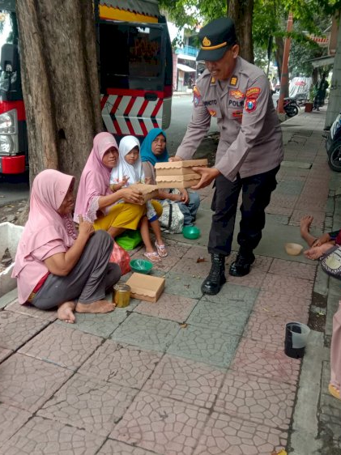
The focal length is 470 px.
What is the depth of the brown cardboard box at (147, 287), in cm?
352.9
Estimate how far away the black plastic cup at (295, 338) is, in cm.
282.6
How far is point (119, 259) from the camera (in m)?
3.893
